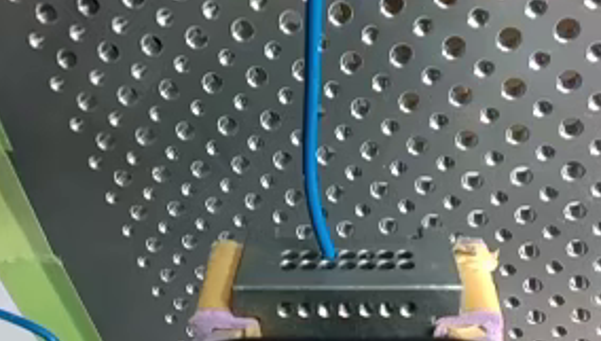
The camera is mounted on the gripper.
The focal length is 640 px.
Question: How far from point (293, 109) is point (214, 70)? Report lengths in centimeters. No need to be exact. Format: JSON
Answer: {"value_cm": 4}

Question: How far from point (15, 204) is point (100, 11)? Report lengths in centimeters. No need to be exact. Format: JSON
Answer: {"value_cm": 12}

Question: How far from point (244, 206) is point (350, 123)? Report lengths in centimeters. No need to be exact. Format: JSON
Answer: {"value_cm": 7}

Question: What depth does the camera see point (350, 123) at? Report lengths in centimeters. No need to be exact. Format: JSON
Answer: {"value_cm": 26}

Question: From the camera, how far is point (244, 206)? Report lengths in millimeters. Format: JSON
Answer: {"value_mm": 300}

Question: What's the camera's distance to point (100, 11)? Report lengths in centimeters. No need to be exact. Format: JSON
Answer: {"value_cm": 26}

